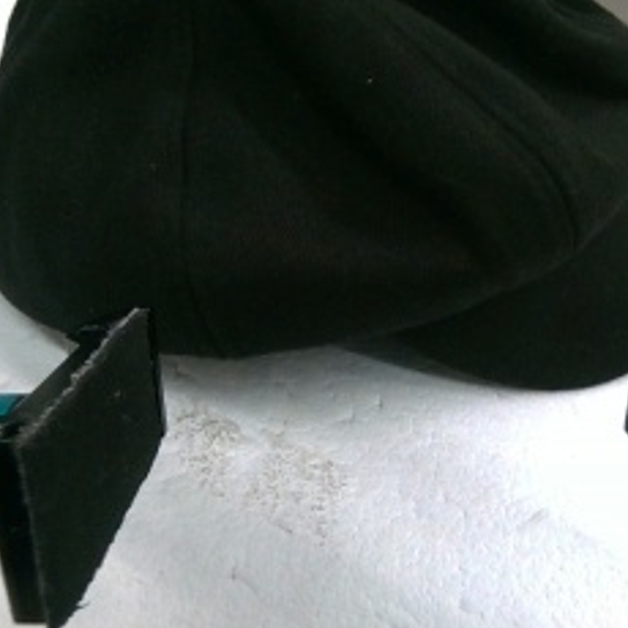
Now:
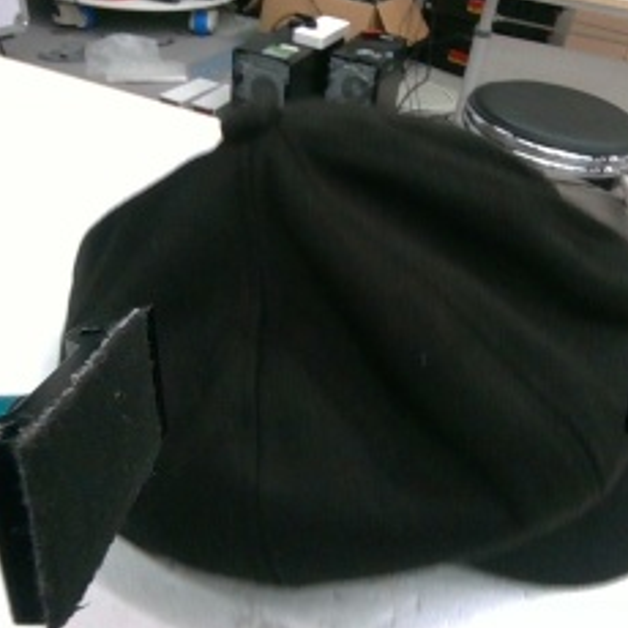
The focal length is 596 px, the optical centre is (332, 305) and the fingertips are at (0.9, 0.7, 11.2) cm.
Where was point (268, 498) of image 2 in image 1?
[195, 236]
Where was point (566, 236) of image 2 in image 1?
out of view
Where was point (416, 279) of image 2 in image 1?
[362, 6]
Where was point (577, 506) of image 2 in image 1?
[550, 254]
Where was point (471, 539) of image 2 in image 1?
[429, 290]
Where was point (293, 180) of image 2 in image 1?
out of view
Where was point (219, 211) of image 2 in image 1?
out of view
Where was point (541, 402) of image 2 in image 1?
[506, 132]
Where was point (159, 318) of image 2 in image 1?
[79, 73]
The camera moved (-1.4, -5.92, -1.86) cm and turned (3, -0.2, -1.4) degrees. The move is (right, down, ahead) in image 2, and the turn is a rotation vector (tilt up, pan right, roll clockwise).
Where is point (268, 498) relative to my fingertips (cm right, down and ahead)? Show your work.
Same point in image 1: (195, 236)
Lens distortion: small
With the camera's turn undone = (195, 236) rotated by (-3, 0.2, 1.4) degrees = (199, 264)
Disparity in y = 264 - 498 = -234 px
Pixels from centre = 264 - 305 = -41 px
Depth = (focal length * move down - pixels from centre * move ahead) / disparity = (596 * (-5.92) - (-41) * (-1.86)) / (-234) = (-3528.32 - 76.26) / (-234) = -3604.58 / (-234) = 15.4 cm
Right of the camera = (x - centre x) * depth / focal length = (268 - 332) * 15.4 / 596 = -1.7 cm
Down from the camera = (y - centre y) * depth / focal length = (498 - 305) * 15.4 / 596 = 5.0 cm
Offset = (right, down, depth) - fingertips = (-1.7, 5.0, 15.4) - (0.9, 0.7, 11.2) = (-2.6, 4.3, 4.2) cm
Would the fingertips close on that exact spot? no
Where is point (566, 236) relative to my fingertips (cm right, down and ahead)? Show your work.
Same point in image 1: out of view, so can't triangulate
Depth ≈ 19.7 cm
Right of the camera = (x - centre x) * depth / focal length = (566 - 332) * 19.7 / 596 = 7.7 cm
Down from the camera = (y - centre y) * depth / focal length = (236 - 305) * 19.7 / 596 = -2.3 cm
Offset = (right, down, depth) - fingertips = (7.7, -2.3, 19.7) - (0.9, 0.7, 11.2) = (6.8, -3.0, 8.5) cm
Would the fingertips close on that exact spot? no
